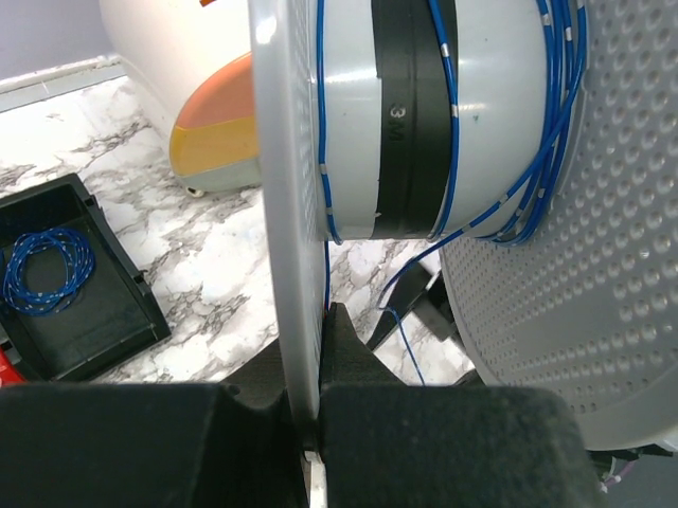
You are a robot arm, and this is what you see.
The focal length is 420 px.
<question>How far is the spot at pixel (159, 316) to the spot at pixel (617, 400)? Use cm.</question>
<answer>40.7 cm</answer>
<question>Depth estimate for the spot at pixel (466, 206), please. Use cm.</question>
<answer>11.1 cm</answer>
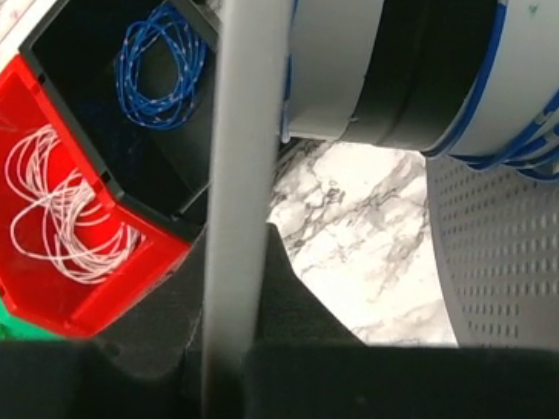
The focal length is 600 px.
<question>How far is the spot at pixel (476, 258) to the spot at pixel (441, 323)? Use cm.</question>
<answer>24.0 cm</answer>
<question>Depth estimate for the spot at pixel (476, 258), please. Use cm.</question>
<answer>15.0 cm</answer>
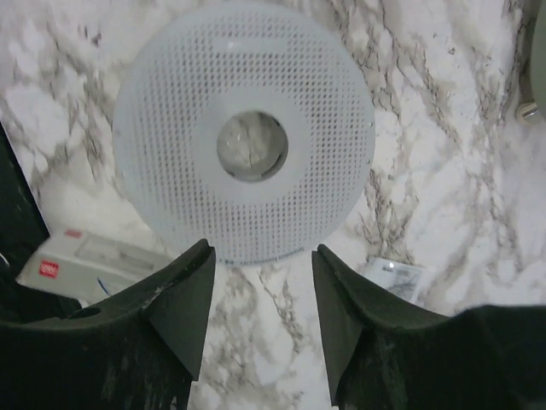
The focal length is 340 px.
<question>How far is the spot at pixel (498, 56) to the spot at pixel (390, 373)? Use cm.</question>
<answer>40.3 cm</answer>
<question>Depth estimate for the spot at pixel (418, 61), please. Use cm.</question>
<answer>32.8 cm</answer>
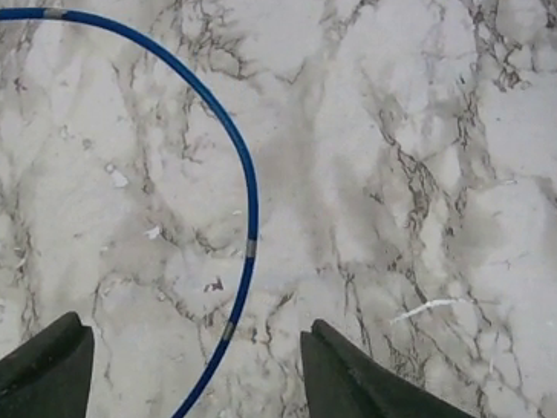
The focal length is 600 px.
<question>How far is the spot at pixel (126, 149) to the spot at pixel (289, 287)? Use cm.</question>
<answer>12.7 cm</answer>
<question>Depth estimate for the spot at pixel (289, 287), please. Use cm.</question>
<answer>27.4 cm</answer>
